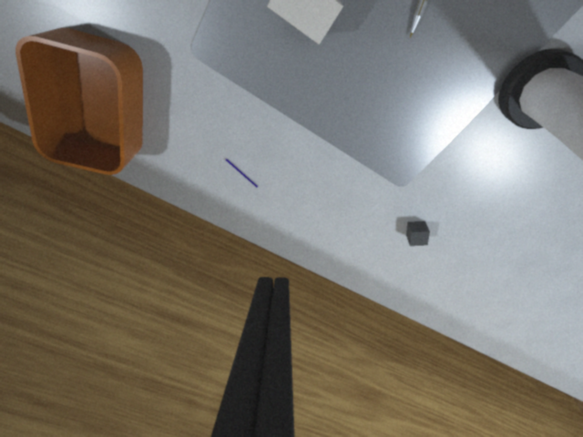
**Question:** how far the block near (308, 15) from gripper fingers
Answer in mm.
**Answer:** 300

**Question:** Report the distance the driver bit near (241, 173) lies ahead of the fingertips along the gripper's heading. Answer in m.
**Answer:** 0.354

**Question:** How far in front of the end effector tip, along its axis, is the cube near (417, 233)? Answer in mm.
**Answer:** 333

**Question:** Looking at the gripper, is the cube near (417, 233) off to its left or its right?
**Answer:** right

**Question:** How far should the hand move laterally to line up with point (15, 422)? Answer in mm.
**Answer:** left 266

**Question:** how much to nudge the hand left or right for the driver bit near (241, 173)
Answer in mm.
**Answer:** left 80

